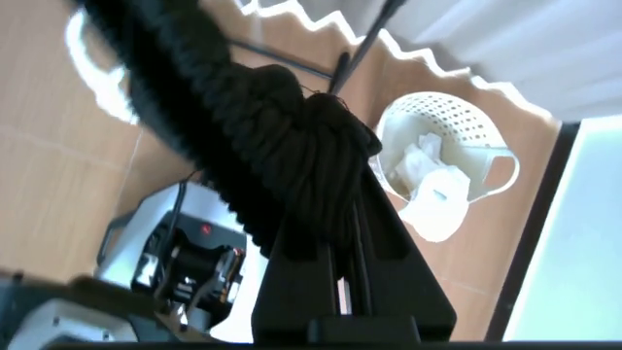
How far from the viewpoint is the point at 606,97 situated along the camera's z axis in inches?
42.51

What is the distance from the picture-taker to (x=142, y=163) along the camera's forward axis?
1.23m

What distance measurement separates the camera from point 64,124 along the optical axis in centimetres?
120.0

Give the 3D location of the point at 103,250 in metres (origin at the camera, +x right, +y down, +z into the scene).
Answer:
(-0.651, 0.242, 0.994)

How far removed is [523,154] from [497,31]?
67.3 cm

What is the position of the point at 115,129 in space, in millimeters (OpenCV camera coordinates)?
(-751, -171, 1221)

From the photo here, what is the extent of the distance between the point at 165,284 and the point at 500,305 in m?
1.36

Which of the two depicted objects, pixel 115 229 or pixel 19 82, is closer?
pixel 115 229

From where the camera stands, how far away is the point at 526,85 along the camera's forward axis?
3.939ft

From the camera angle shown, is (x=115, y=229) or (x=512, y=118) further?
(x=512, y=118)

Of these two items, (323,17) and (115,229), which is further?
(323,17)

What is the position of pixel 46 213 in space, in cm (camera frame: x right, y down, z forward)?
(-99.1, 14.9, 118.2)

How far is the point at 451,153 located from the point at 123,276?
1215 millimetres

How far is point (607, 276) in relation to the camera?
40.23 inches

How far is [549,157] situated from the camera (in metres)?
1.39

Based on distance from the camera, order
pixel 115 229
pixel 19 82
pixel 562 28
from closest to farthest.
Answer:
pixel 562 28 < pixel 115 229 < pixel 19 82

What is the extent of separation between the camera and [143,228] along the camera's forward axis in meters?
0.98

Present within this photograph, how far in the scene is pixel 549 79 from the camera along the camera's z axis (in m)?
1.10

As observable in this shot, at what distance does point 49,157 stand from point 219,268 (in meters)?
0.80

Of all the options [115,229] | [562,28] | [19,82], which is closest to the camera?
[562,28]

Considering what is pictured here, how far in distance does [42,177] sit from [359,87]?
4.186 ft

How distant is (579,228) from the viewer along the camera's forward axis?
1163 millimetres

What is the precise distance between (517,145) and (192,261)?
139.4 centimetres
